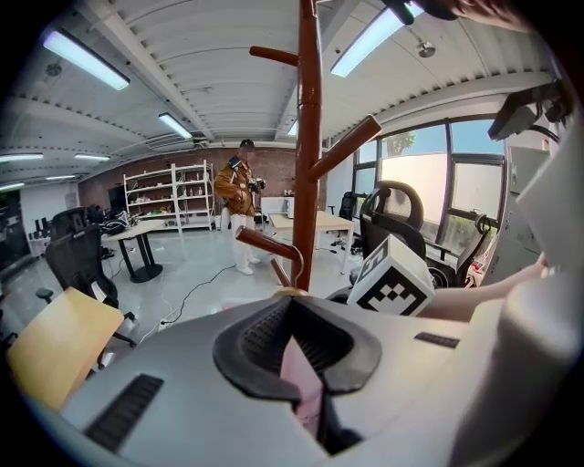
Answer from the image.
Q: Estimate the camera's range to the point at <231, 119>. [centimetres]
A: 269.5 cm or so.
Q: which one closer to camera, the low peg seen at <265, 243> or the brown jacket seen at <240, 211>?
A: The low peg.
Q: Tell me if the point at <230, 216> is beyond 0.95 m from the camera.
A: yes
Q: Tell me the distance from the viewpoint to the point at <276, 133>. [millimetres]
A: 3616 mm, roughly.
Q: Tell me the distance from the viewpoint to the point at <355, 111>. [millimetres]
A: It's about 2363 mm away.
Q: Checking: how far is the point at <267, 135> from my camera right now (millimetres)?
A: 4022 mm.
